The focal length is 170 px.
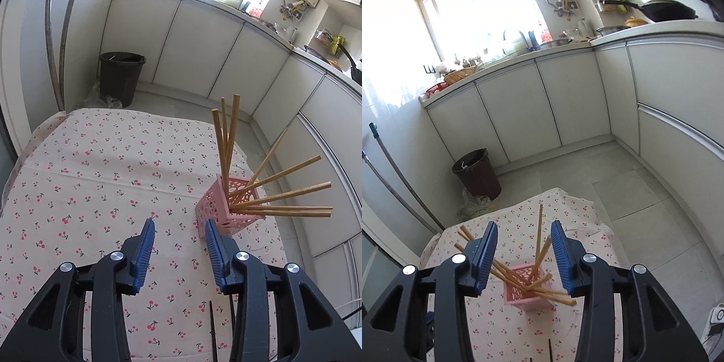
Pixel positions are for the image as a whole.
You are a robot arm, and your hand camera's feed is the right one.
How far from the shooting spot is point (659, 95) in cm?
52.3

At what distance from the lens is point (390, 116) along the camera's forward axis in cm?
57.4

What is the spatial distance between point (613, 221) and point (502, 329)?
0.630 m

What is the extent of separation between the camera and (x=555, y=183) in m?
1.070

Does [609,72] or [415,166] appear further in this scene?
[609,72]

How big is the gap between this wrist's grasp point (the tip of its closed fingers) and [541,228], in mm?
361

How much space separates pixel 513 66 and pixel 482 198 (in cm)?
84.5

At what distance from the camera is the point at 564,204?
525mm

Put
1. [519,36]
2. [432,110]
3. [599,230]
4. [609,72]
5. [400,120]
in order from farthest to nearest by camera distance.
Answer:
[519,36], [432,110], [609,72], [400,120], [599,230]

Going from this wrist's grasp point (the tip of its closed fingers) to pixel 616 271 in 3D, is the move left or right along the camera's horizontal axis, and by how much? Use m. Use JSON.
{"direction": "right", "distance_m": 0.050}

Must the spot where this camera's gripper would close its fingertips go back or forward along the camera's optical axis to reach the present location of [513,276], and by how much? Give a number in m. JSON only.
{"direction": "forward", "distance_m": 0.161}

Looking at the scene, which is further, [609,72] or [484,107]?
[484,107]

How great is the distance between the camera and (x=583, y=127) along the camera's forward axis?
3.818ft

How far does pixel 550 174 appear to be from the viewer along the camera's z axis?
3.810 ft

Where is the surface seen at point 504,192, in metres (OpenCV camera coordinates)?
(-0.262, 0.076, 1.140)

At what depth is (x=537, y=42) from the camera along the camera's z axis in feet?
3.860

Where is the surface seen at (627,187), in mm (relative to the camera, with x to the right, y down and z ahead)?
(468, 32, 864)

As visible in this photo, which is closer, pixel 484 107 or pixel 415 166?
pixel 415 166

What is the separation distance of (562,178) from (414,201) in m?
0.871

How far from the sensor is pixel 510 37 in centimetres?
99.7

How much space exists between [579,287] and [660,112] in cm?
77.8

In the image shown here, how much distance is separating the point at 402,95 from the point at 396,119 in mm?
203

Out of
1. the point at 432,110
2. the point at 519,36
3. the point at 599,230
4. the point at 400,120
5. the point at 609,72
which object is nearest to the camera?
the point at 599,230

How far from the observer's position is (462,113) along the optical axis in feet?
3.230

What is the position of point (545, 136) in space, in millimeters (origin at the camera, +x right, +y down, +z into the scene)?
(22, -310, 1175)

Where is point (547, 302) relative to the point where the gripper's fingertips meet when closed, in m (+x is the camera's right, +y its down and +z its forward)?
(0.028, 0.187, 0.136)

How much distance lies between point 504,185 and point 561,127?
22.31 inches
